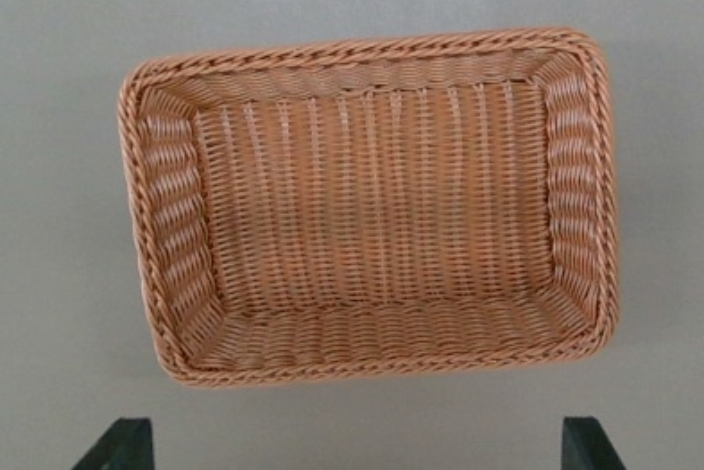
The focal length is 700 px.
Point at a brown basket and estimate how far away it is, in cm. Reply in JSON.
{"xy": [355, 207], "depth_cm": 55.0}
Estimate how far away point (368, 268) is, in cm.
55.8
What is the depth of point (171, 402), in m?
0.58
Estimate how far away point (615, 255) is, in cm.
49.9
